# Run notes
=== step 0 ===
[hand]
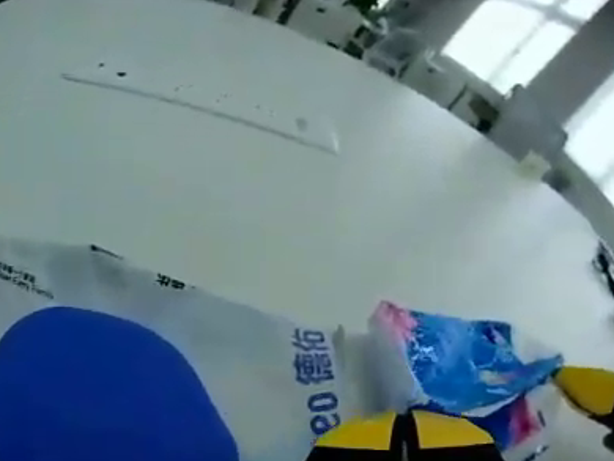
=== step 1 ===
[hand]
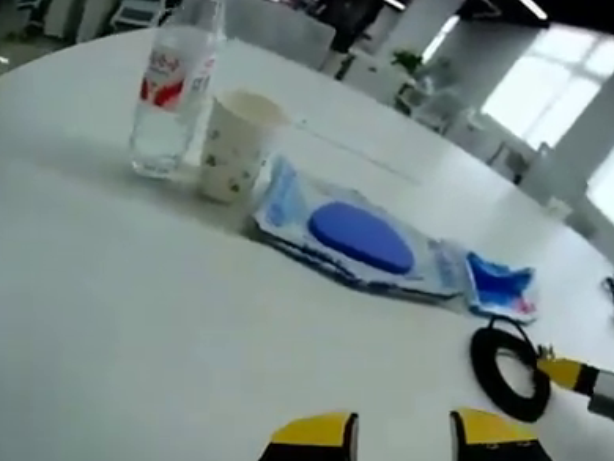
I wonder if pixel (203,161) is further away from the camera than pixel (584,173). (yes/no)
No

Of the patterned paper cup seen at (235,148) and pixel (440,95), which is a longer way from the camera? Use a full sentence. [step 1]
For the patterned paper cup seen at (235,148) versus pixel (440,95), the deeper object is pixel (440,95).

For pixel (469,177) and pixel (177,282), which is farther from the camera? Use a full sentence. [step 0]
Of pixel (469,177) and pixel (177,282), the camera is farther from pixel (469,177).

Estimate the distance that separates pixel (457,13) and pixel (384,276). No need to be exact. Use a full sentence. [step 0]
The Euclidean distance from pixel (457,13) to pixel (384,276) measures 4693 millimetres.

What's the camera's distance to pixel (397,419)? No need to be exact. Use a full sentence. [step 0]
The z-distance from the camera to pixel (397,419) is 97 millimetres.

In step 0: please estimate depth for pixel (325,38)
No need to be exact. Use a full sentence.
Pixel (325,38) is at a depth of 2614 millimetres.

